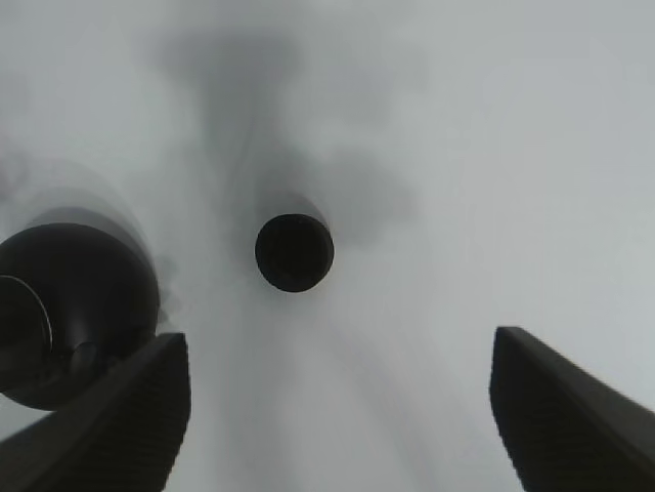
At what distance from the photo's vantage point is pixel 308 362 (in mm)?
351

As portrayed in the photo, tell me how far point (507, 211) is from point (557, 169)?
0.04 meters

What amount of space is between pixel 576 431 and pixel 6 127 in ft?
1.40

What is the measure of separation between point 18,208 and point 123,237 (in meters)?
0.09

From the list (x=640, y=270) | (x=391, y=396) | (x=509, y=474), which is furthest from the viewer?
(x=391, y=396)

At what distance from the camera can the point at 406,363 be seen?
331 millimetres

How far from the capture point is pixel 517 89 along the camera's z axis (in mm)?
298

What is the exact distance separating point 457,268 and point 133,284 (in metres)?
0.20

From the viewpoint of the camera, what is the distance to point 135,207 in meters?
0.37

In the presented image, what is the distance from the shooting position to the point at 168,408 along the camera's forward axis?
0.274 ft

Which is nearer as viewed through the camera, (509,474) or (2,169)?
(509,474)

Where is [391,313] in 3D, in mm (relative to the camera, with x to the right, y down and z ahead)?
(41, 55, 331)

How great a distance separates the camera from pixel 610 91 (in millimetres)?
285

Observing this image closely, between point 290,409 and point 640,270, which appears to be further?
point 290,409

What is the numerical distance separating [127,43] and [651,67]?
1.065 ft

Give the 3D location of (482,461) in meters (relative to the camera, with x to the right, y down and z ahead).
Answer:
(0.028, 0.043, 0.095)

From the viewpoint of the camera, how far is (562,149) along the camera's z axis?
0.29 meters

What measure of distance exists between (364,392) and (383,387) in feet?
0.04

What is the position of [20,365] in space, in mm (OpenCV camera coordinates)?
(-159, 71, 268)

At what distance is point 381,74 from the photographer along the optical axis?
32.0 cm

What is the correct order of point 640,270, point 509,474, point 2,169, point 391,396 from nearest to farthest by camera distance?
point 509,474, point 640,270, point 391,396, point 2,169

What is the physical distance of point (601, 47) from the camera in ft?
0.93

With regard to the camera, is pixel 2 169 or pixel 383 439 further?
pixel 2 169
